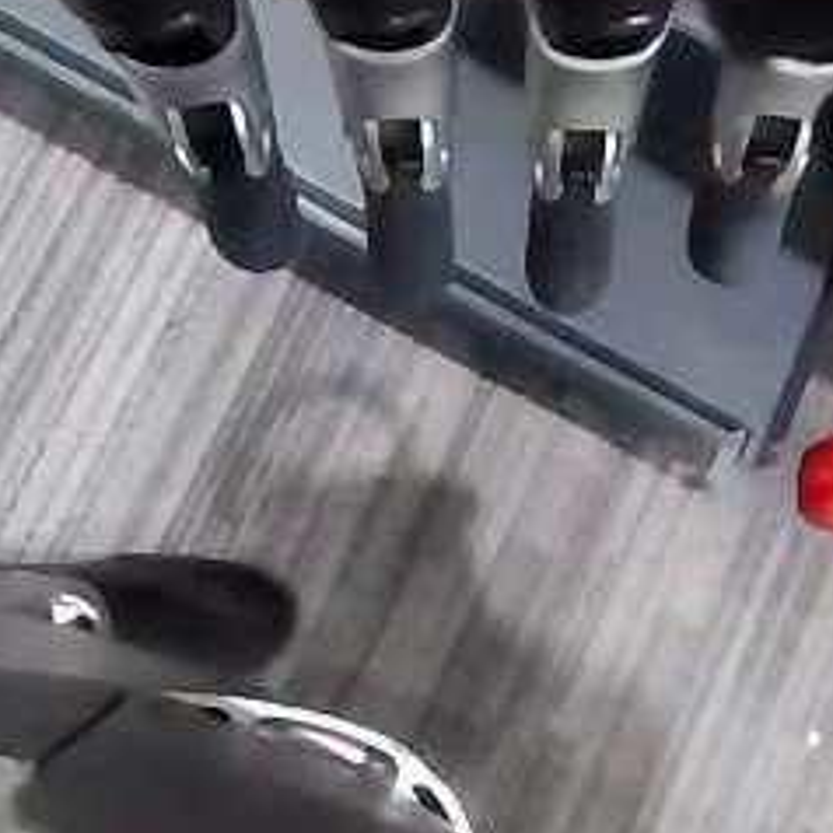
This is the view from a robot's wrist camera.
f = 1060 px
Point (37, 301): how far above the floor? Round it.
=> Around 0 centimetres.
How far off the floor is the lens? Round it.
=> Around 62 centimetres.
